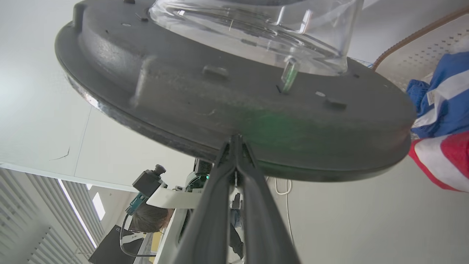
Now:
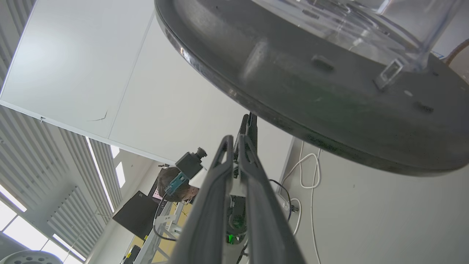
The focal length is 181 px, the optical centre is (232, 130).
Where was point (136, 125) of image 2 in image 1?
[103, 158]
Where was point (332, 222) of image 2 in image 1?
[307, 225]
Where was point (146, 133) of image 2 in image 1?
[115, 164]
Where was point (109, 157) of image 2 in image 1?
[83, 188]
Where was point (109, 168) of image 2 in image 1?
[85, 201]
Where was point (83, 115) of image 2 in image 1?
[43, 155]
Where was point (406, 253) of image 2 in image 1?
[370, 248]
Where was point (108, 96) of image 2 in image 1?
[68, 132]
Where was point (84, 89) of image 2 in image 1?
[41, 127]
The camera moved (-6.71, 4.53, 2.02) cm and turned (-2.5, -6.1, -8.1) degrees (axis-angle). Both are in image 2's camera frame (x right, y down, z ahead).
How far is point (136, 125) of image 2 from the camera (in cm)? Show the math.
Same point in image 1: (103, 158)
Lens distortion: small
Corrected for the turn = (103, 158) rotated by (2.5, 6.1, 8.1) degrees = (129, 133)
Parallax in y = 133 - 125 = 8 px, too small to triangulate
Estimated depth: about 116.6 cm
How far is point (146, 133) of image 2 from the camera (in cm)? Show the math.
Same point in image 1: (115, 164)
Lens distortion: small
Corrected for the turn = (115, 164) rotated by (2.5, 6.1, 8.1) degrees = (138, 140)
Parallax in x = 138 - 146 = -8 px, too small to triangulate
Estimated depth: about 117.1 cm
